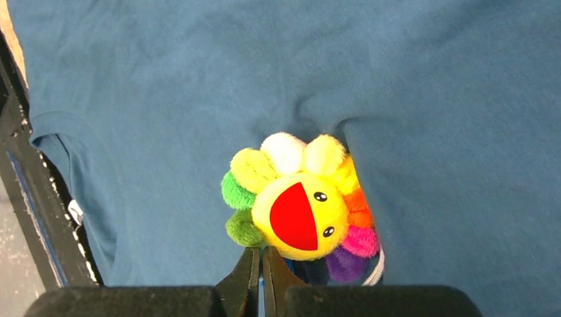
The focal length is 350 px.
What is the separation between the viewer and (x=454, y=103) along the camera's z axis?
119mm

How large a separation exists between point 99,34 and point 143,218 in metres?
0.129

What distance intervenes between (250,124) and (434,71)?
8.5cm

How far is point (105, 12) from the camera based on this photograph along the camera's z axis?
0.736ft

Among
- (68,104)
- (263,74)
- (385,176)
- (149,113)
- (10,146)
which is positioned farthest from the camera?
(10,146)

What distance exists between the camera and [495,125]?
0.113 meters

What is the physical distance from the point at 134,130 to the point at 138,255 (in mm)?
92

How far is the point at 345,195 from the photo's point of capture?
0.452ft

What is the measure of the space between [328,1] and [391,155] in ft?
0.215

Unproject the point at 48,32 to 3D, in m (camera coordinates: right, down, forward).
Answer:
(-0.186, -0.101, 0.268)

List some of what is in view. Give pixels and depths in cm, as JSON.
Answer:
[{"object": "cloth", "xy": [441, 65], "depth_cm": 12.0}]

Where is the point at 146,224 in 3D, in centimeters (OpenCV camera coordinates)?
(-9.3, 4.6, 23.5)

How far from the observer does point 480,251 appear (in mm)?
123

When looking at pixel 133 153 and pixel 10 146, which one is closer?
pixel 133 153

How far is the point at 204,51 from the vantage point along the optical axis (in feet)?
0.590

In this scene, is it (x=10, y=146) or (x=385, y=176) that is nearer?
(x=385, y=176)

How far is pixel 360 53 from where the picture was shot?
134mm

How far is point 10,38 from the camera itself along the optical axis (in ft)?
1.078
